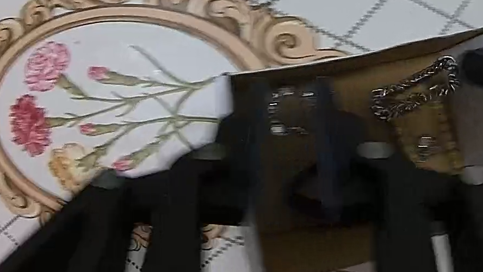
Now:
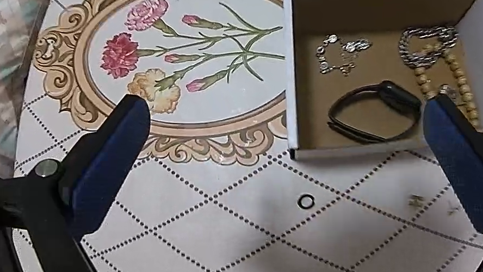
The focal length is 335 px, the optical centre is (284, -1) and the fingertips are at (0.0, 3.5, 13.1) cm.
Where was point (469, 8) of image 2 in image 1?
[462, 42]
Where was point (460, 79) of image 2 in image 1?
[444, 126]
